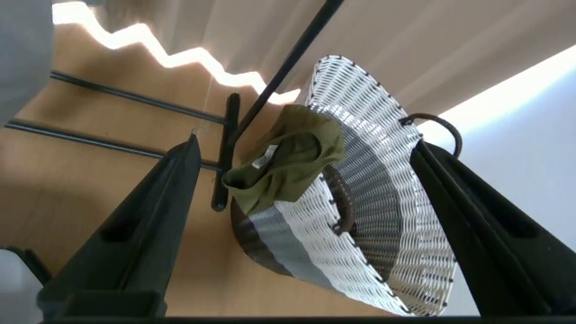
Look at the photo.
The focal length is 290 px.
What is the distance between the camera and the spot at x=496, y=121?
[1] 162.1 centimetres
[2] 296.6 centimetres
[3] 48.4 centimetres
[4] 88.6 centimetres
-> 4
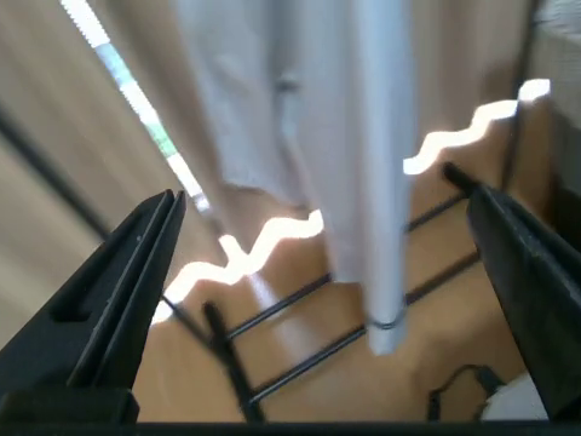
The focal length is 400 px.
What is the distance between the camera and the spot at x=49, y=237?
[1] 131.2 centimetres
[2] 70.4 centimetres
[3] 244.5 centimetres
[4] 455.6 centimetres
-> 2
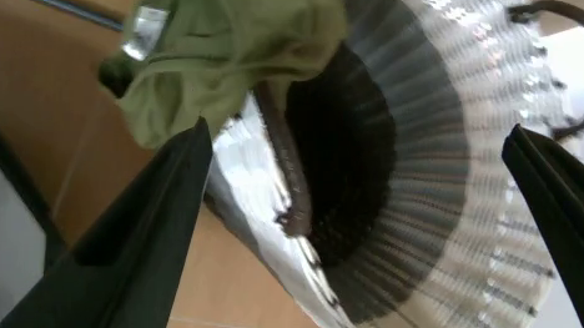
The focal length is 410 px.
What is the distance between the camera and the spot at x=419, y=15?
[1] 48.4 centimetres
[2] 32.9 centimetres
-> 1
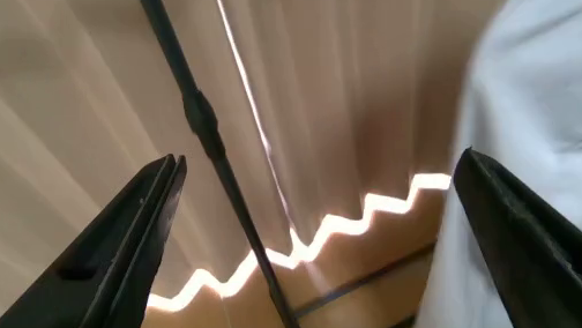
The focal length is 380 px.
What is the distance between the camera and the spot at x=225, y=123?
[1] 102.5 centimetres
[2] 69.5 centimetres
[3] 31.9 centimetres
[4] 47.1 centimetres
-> 2
